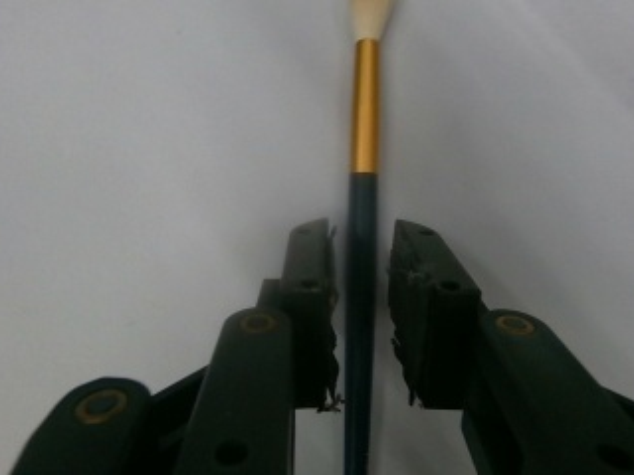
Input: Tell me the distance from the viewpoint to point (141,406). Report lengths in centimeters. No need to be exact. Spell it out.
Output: six centimetres
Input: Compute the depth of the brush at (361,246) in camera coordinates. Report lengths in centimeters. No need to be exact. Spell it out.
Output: eleven centimetres
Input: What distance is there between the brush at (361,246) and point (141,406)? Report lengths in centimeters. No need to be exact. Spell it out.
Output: six centimetres
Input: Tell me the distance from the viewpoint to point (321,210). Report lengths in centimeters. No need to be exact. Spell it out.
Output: twelve centimetres
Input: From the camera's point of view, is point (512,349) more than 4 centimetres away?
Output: yes
